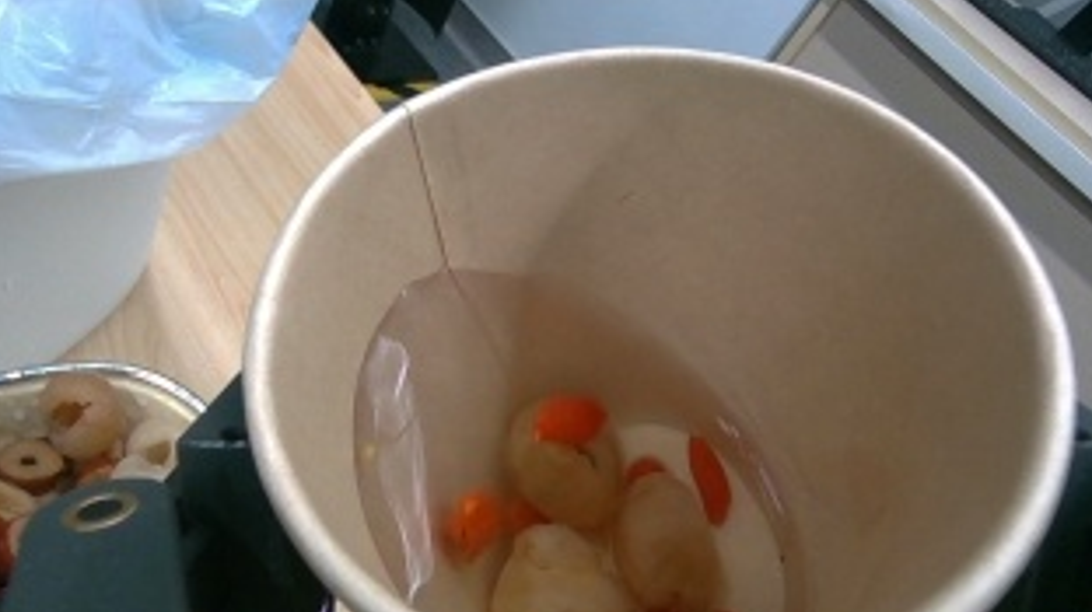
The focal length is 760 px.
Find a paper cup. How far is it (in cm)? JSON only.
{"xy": [680, 180], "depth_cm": 10.9}
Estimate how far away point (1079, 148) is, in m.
1.10
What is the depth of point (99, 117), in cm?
20.7
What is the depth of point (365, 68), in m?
1.61
